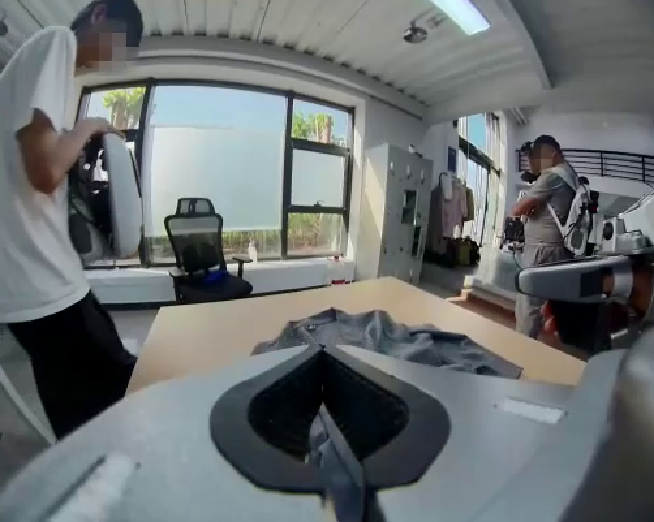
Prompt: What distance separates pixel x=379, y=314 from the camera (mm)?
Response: 568 millimeters.

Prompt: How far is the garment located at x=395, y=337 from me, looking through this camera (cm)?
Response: 46.6 centimeters.

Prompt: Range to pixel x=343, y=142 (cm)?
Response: 241.5 centimeters.

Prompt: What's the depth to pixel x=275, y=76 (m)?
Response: 1.570 meters.

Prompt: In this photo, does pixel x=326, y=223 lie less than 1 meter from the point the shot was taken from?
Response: No.

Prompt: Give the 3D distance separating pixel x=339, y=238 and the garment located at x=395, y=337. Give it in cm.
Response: 238.2 centimeters.

